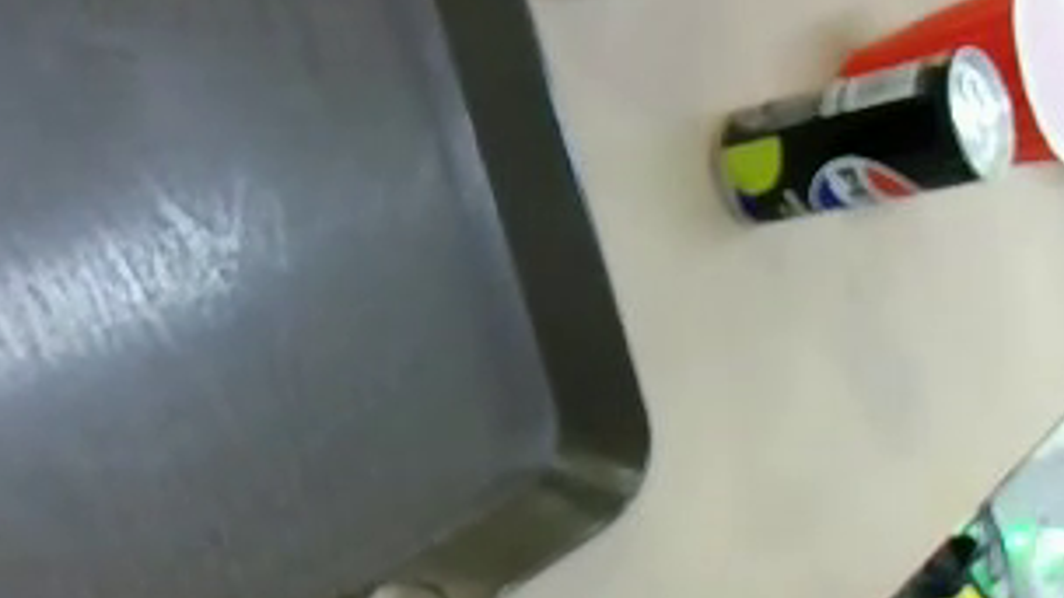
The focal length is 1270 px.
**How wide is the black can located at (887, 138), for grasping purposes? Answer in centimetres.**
~4.8 centimetres

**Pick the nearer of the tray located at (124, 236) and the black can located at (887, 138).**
the tray

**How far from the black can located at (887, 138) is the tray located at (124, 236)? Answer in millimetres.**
~283 millimetres

